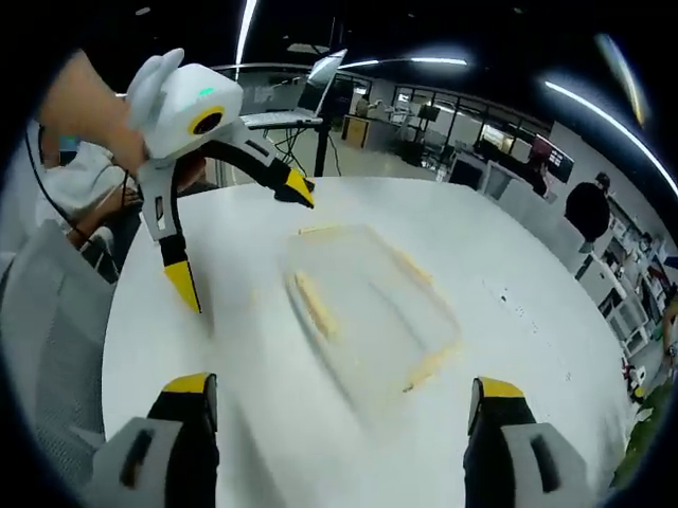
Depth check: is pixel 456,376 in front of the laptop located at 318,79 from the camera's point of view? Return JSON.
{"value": true}
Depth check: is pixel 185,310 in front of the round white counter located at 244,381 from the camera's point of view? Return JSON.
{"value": false}
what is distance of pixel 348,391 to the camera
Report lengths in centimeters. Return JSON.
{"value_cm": 18.7}
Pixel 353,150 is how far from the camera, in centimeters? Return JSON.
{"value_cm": 370.3}
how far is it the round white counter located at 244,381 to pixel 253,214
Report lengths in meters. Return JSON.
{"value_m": 0.303}
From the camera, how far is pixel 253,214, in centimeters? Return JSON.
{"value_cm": 38.5}
